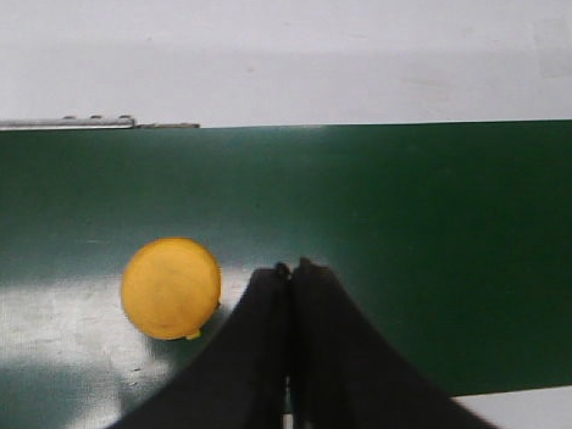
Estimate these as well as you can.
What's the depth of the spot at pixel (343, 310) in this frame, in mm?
93 millimetres.
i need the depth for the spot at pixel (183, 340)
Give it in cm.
30.3 centimetres.
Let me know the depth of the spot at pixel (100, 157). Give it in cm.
31.1 centimetres.
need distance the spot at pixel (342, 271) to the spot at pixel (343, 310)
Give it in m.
0.229 metres.
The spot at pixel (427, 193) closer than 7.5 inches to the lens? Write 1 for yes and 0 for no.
0
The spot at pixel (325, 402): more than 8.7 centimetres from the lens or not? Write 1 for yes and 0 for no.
0
